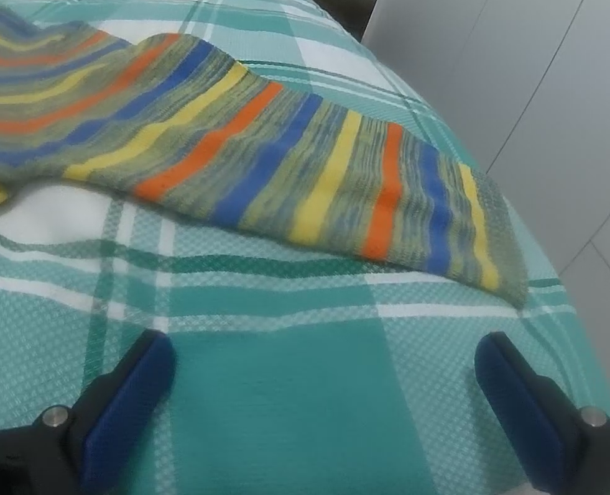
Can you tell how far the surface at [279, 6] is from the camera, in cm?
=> approximately 40.2 cm
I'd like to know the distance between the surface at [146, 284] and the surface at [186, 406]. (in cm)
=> approximately 4.2 cm
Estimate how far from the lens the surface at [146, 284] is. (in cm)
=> approximately 11.4 cm
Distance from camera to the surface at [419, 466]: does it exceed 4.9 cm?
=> yes
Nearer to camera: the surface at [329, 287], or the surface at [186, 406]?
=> the surface at [186, 406]
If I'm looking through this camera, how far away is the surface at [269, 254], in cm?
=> approximately 13.8 cm
